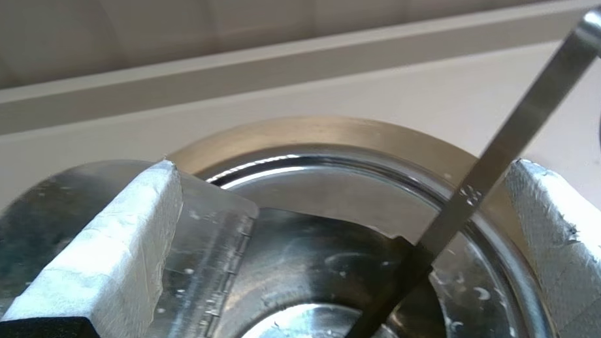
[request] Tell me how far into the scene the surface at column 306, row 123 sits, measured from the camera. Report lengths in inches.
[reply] About 12.3in.
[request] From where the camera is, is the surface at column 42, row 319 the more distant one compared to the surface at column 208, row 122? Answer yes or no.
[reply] No.
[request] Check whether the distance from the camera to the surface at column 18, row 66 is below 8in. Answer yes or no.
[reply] No.
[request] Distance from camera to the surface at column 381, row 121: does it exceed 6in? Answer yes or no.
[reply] Yes.
